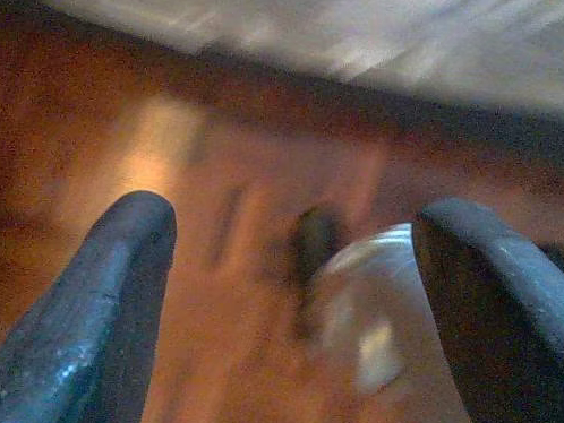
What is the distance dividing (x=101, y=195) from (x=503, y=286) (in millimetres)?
672

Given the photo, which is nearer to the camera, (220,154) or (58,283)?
(58,283)

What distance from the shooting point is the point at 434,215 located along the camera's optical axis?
95 millimetres

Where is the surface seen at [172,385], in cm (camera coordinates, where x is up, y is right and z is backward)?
(-25.1, -15.9, -66.1)

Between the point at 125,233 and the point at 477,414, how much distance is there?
68 millimetres

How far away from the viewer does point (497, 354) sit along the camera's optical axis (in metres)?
0.072

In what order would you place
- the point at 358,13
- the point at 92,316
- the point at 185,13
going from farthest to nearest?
the point at 185,13
the point at 358,13
the point at 92,316

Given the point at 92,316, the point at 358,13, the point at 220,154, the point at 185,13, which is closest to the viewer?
the point at 92,316

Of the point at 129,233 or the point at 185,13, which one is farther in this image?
the point at 185,13

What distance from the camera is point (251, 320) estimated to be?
663 mm

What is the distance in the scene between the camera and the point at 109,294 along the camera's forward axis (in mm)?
63

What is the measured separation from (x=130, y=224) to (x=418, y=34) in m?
0.315

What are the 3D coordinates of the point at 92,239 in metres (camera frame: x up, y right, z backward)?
(-0.005, -0.032, -0.076)

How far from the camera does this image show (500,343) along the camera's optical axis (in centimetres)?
7.1

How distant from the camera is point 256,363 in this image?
664 millimetres

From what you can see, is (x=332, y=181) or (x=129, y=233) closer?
(x=129, y=233)

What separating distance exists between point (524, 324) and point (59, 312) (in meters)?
0.064

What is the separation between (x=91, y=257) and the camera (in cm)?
7.0

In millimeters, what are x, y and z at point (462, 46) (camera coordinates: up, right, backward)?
(124, 135, -342)

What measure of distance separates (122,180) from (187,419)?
1.182 feet

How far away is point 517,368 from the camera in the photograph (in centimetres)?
6.8

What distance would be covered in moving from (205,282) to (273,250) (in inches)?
4.26

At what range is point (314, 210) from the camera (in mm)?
661
